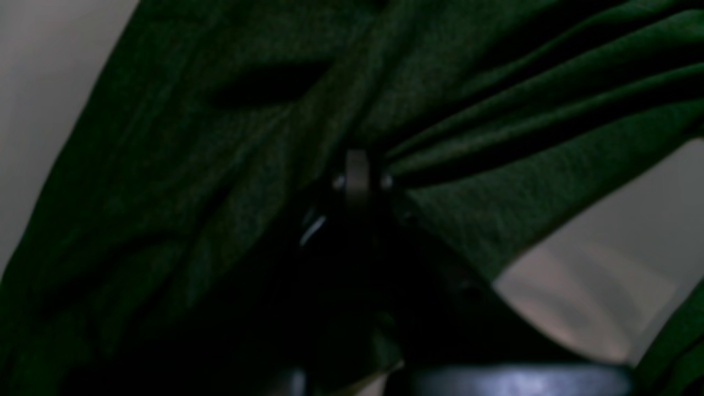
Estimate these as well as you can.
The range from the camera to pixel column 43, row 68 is 125 mm.
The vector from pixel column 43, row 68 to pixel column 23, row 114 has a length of 21 mm.
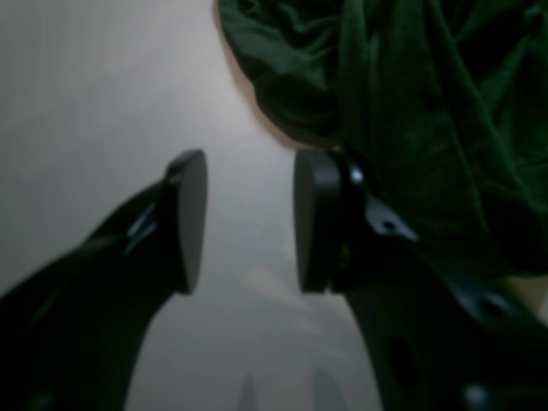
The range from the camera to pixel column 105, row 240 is 69 mm.
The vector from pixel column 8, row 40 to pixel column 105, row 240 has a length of 304 mm.
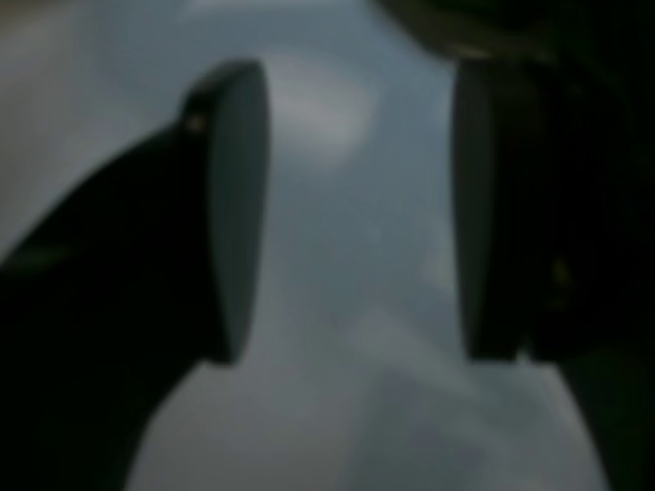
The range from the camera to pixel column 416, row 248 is 194 mm.
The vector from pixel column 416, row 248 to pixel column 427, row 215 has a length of 10 mm.
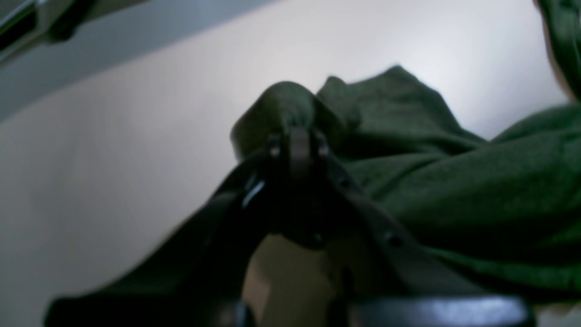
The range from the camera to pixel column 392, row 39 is 231 mm.
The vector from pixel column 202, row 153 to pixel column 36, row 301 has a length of 137 mm.
